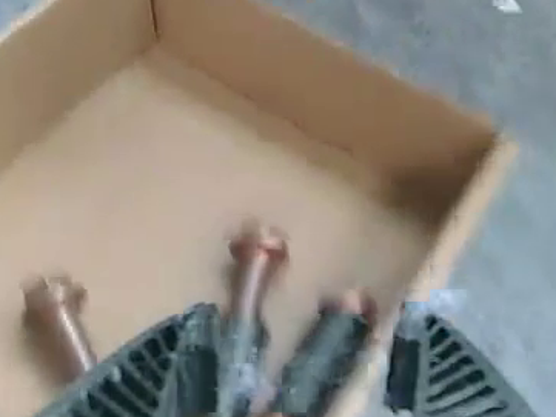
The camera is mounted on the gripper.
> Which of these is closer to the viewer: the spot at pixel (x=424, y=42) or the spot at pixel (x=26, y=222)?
The spot at pixel (x=26, y=222).
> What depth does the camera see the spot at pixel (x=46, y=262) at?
23.0 centimeters.
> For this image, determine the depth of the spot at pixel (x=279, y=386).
21.4 centimeters.
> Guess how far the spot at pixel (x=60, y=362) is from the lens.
20.8 centimeters.
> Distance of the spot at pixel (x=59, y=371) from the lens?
21.2 centimeters.
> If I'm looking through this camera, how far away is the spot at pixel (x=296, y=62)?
24.2 centimeters.
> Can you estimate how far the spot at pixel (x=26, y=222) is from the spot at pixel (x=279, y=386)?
10.2 centimeters.
